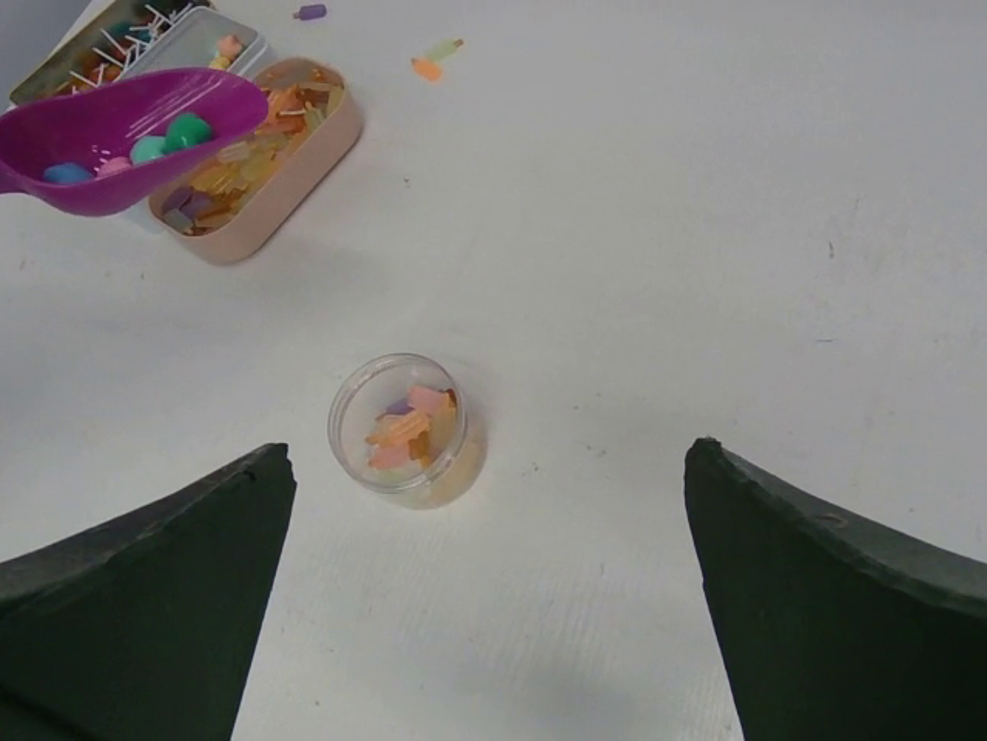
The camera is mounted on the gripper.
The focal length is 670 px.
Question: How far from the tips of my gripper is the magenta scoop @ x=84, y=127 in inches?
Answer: 11.6 inches.

